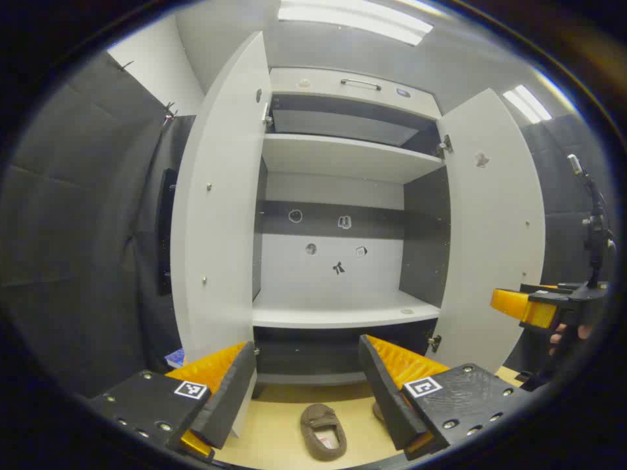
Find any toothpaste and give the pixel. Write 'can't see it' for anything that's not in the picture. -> can't see it
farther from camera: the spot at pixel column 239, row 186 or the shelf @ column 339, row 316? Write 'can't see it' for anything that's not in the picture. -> shelf @ column 339, row 316
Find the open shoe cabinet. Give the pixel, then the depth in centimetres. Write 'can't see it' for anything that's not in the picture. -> column 339, row 196, 63.6 centimeters
